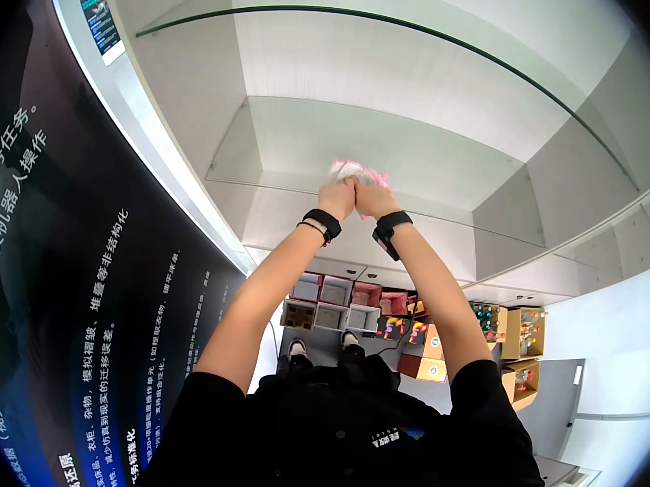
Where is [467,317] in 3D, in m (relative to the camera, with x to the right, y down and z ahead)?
(0.174, 0.090, 0.260)

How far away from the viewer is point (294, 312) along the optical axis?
53.35 inches

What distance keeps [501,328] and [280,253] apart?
5.617 ft

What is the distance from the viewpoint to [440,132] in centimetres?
66.2

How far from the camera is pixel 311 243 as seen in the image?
36.2 cm

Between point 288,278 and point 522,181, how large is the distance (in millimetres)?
905

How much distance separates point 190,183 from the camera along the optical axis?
1.566ft

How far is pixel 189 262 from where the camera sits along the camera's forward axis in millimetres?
563

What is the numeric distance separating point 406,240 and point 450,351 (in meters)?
0.174

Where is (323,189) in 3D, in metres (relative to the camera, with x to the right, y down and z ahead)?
(-0.003, -0.099, 0.458)

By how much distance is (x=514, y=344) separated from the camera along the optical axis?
1253 millimetres

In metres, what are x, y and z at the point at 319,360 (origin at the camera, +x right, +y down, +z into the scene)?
(-0.029, 0.662, 1.305)

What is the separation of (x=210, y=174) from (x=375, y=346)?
45.73 inches

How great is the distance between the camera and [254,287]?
0.292 m

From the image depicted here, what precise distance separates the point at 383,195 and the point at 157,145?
40.7 cm

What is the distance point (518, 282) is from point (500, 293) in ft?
1.254

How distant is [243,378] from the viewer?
0.229 meters

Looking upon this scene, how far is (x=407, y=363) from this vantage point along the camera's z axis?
127.2 centimetres
